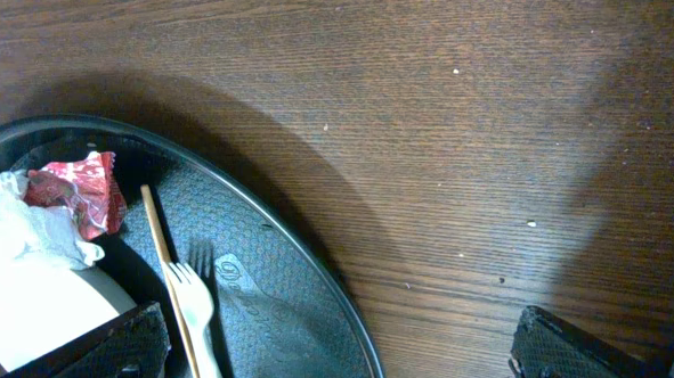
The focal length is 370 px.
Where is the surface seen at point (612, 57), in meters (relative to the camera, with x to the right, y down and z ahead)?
(0.106, -0.051, 0.140)

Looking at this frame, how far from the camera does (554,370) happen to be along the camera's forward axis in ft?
0.260

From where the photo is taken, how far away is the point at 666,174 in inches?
5.84

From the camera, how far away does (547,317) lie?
83 millimetres

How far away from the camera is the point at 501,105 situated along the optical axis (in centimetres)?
15.8

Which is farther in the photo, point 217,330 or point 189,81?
point 217,330

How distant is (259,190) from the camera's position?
0.696 feet

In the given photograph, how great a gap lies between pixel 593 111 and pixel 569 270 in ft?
0.248

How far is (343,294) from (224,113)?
4.63 inches

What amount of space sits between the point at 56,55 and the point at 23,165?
0.264ft

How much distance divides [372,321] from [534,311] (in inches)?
5.69

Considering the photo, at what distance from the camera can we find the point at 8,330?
316 mm

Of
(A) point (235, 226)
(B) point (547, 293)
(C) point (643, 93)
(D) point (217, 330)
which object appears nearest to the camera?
(C) point (643, 93)

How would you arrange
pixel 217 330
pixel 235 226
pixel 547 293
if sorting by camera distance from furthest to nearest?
pixel 217 330, pixel 235 226, pixel 547 293

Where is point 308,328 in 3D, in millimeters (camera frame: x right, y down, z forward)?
(-18, 88, 233)

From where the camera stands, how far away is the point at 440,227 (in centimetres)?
18.6

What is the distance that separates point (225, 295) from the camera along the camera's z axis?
245 mm

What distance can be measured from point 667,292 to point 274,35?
216mm

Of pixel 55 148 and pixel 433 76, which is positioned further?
pixel 55 148

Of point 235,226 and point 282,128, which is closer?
point 282,128

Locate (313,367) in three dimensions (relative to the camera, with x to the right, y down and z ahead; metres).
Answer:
(-0.016, 0.118, 0.245)

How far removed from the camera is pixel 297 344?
24.1 cm

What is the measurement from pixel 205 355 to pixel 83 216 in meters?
0.126
